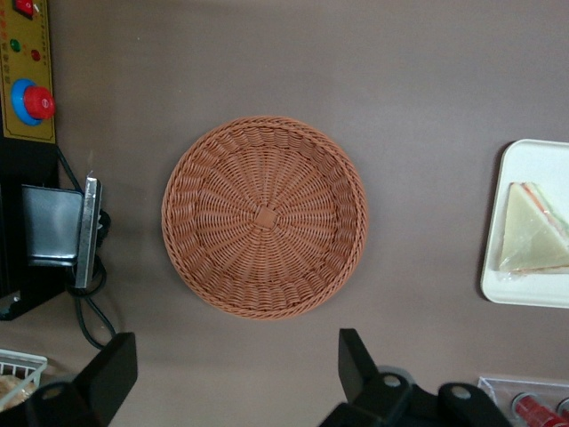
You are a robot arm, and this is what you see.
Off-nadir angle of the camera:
7°
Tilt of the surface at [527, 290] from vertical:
89°
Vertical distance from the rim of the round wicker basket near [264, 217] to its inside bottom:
0.047 m
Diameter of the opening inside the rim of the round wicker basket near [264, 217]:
0.275 m
